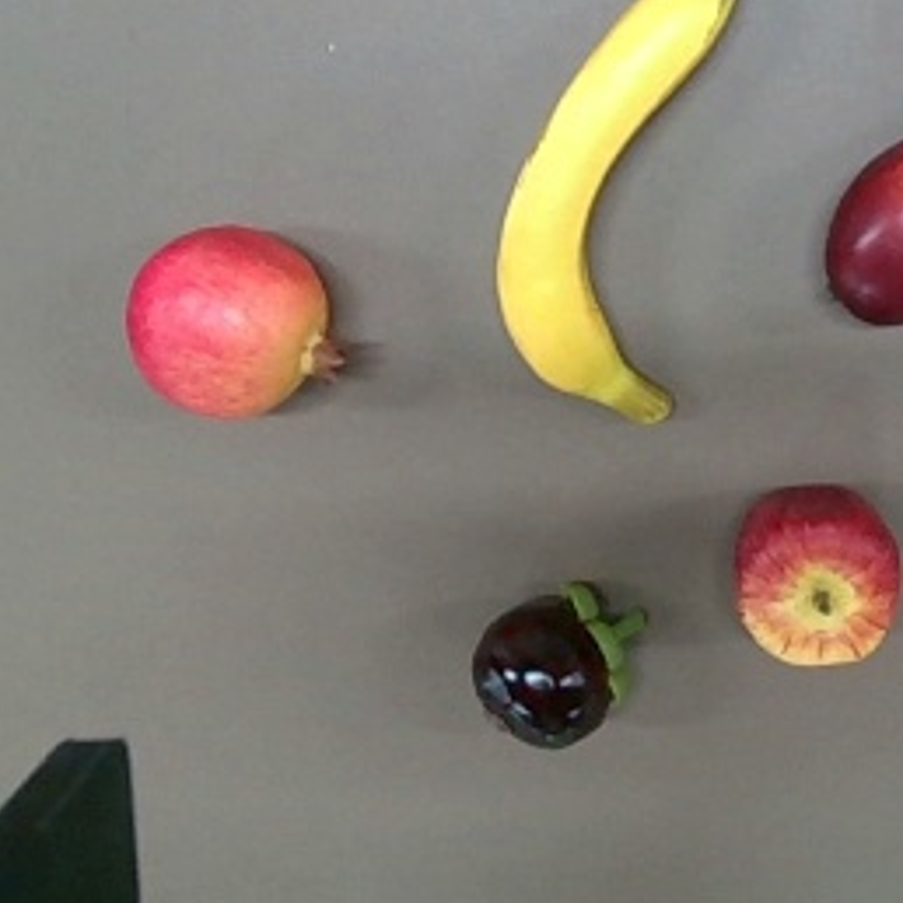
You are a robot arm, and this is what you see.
What's the actual width across the apple near (813, 554), in metres? Reply in plain English.
Answer:
Side to side, the width of the apple near (813, 554) is about 0.064 metres.
For a two-finger grasp, how wide is the pinkish-red round fruit near (232, 306), in metres? Reply in plain English.
Answer:
The real width of the pinkish-red round fruit near (232, 306) is roughly 0.076 metres.
Give me the depth of the pinkish-red round fruit near (232, 306). Report lengths in metres. Reply in plain English.
Answer:
The distance from the camera to the pinkish-red round fruit near (232, 306) is 0.520 metres.
Any idea how far the banana near (659, 43) is from the apple near (813, 554), in metres? Reply in plain English.
Answer:
The apple near (813, 554) lies at a distance from the banana near (659, 43) of about 0.206 metres.
